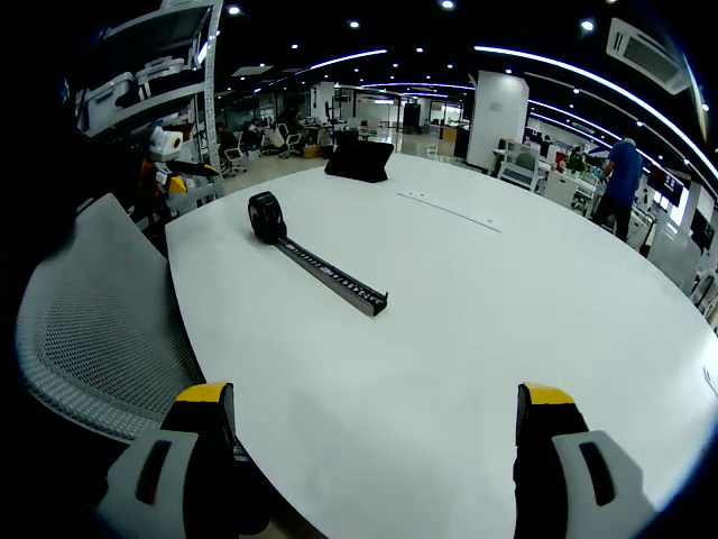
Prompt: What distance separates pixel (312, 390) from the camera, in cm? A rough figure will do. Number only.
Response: 21

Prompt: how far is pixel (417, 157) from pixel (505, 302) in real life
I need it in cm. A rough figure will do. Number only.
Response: 102

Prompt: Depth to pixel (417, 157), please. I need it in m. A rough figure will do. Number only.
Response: 1.10

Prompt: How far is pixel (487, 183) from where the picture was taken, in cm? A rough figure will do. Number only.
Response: 82

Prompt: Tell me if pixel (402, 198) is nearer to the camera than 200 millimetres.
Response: No

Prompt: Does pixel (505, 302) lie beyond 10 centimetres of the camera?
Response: Yes

